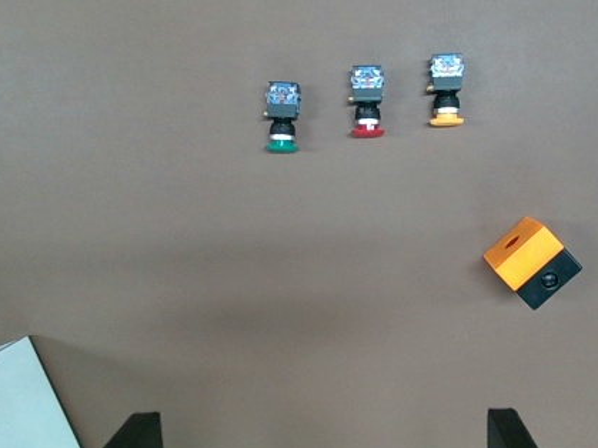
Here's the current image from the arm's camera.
By my estimate, the yellow button at (444, 90) is 60.9 cm from the camera.
Measured from the camera, the surface at (547, 326) is 65.4 cm away.
Comparing the surface at (96, 291) with the surface at (551, 284), the nearer to the camera is the surface at (551, 284).
The surface at (583, 407) sits 66.4 cm from the camera.
From where the picture was taken, the surface at (547, 33) is about 59.9 cm away.
